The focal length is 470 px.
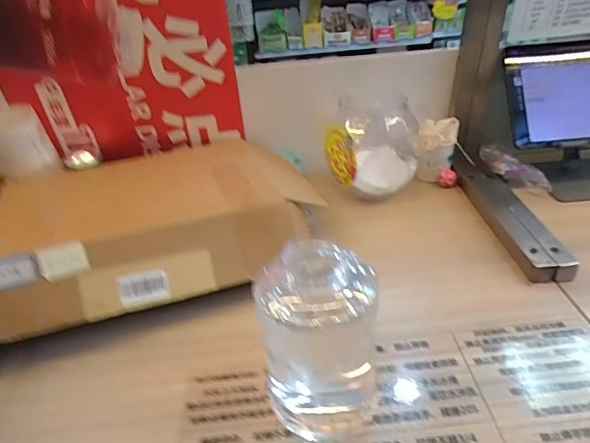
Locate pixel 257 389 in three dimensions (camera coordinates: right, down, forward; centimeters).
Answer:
(-3.6, 16.3, 45.3)

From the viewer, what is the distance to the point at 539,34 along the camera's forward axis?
695mm

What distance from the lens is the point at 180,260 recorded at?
52.7cm

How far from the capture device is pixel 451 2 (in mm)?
2301

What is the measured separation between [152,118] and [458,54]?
48.8 cm

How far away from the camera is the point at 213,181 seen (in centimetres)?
64.2

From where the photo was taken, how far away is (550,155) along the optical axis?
777mm

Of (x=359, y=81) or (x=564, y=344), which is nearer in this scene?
(x=564, y=344)

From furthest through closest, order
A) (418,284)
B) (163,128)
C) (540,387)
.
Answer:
(163,128) → (418,284) → (540,387)

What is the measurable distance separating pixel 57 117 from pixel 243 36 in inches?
69.71

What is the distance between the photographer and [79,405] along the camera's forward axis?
0.453 meters

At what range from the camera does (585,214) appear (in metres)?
0.666

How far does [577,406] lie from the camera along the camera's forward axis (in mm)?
408

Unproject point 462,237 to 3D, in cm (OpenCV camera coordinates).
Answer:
(23.4, 2.2, 65.0)

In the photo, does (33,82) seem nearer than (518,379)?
No

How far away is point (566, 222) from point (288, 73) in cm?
44.3

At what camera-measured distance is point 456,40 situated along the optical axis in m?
2.335

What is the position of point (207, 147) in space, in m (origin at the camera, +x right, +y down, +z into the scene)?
(-0.144, -0.123, 0.767)

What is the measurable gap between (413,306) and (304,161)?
34.9cm

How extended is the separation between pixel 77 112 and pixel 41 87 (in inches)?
2.27

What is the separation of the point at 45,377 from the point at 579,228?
685 millimetres

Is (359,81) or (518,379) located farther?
(359,81)

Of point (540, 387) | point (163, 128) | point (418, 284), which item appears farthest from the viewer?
point (163, 128)
